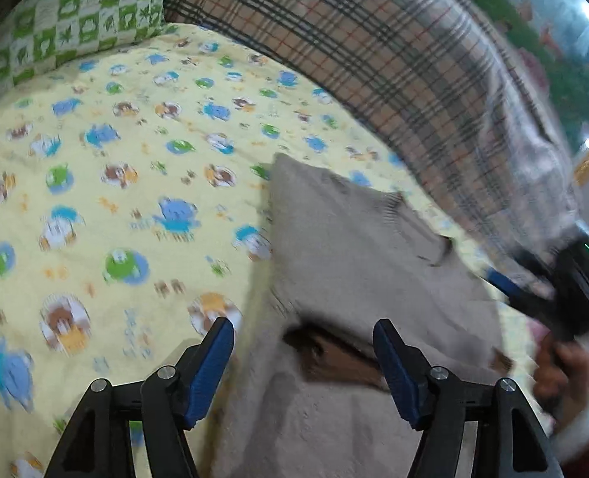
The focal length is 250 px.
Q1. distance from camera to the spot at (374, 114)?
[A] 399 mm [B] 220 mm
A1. A

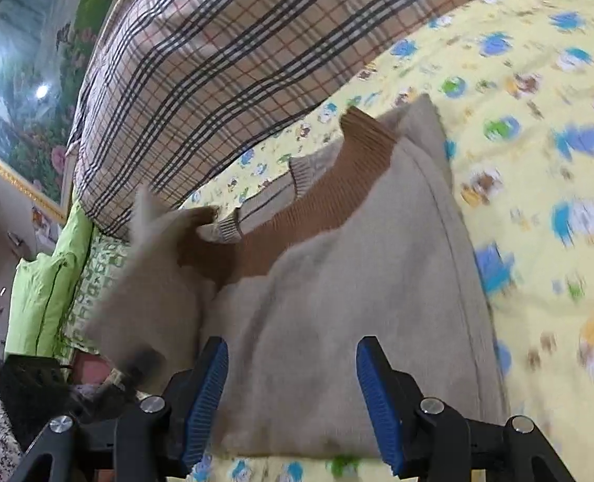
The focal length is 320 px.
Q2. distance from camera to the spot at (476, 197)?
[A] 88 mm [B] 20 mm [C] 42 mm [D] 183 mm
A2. D

